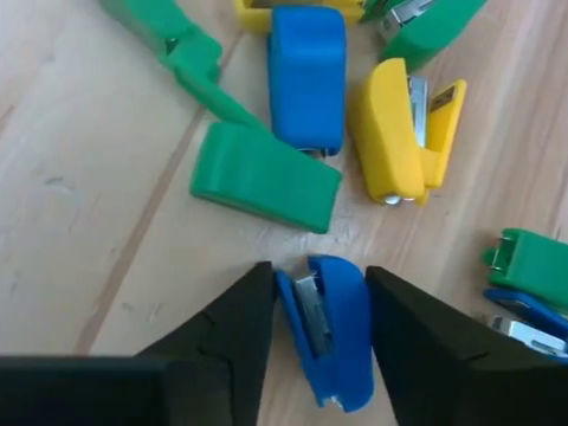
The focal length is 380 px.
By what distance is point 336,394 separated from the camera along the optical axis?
96 millimetres

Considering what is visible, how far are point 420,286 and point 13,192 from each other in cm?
11.7

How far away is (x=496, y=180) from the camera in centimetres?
12.7

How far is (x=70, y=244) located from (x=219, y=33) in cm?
7.1

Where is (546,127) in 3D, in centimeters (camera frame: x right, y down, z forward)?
(9.1, -3.0, 13.2)

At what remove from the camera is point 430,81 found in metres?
0.124

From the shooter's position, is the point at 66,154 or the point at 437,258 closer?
the point at 66,154

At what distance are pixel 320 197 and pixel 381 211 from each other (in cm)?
2.9

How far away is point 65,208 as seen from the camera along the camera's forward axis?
0.328 feet

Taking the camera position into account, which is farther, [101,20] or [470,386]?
[101,20]

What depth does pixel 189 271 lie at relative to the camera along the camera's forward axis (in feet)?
0.347

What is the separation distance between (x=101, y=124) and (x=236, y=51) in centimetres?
4.3

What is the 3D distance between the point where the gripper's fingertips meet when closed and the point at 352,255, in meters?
0.013

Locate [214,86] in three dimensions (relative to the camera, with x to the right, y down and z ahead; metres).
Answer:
(-0.017, -0.031, 0.095)

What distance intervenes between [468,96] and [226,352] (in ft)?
0.371

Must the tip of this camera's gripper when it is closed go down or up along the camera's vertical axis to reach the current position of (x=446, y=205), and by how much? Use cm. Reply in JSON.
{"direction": "up", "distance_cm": 2.1}

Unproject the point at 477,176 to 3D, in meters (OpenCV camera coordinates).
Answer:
(0.063, -0.012, 0.126)

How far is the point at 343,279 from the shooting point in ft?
0.320

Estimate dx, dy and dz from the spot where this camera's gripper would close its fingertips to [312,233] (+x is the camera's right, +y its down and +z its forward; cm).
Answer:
(-0.2, -1.3, 0.4)

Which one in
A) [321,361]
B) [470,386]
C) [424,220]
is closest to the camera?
[470,386]

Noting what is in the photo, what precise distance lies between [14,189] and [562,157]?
17.0 centimetres

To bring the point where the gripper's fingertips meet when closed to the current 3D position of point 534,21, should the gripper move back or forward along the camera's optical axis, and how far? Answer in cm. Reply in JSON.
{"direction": "forward", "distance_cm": 2.4}

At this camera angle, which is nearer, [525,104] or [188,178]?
[188,178]

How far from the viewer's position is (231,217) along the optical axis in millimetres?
109

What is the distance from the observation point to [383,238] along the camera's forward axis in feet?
0.387

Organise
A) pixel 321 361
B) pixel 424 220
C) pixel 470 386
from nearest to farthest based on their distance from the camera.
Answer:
pixel 470 386, pixel 321 361, pixel 424 220

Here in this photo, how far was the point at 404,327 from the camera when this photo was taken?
7.7 cm
